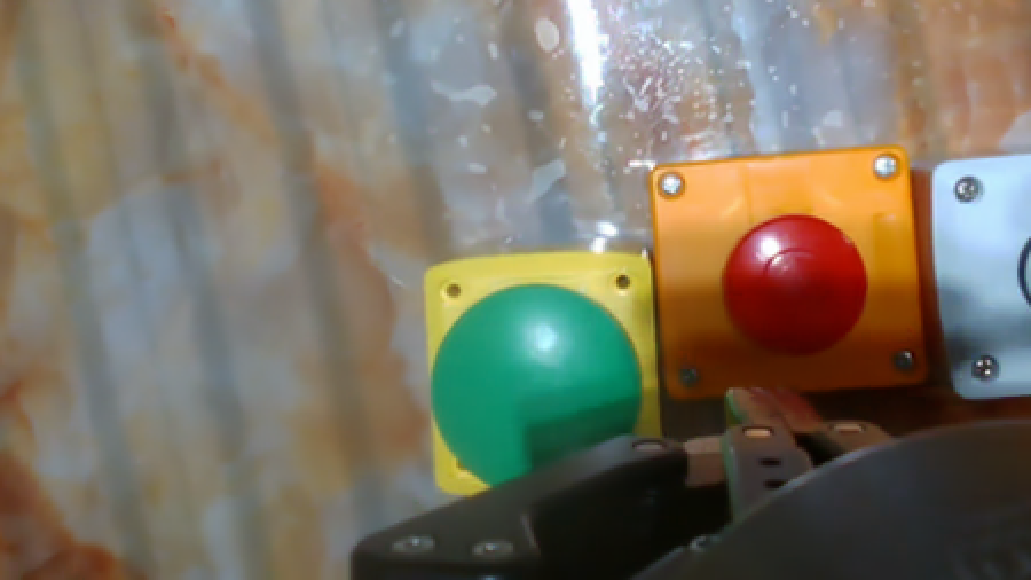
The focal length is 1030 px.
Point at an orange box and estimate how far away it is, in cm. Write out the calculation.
Position in the image: (844, 189)
Opposite edges: (655, 286), (918, 263)
Apparent size = √((918 - 655)² + (286 - 263)²) = 264 px
True size ≈ 7.8 cm
Distance = focal length × true size / apparent size = 1030 × 7.8 / 264 = 30.4 cm
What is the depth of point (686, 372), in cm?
31.5
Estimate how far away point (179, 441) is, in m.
0.387
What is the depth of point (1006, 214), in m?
0.300
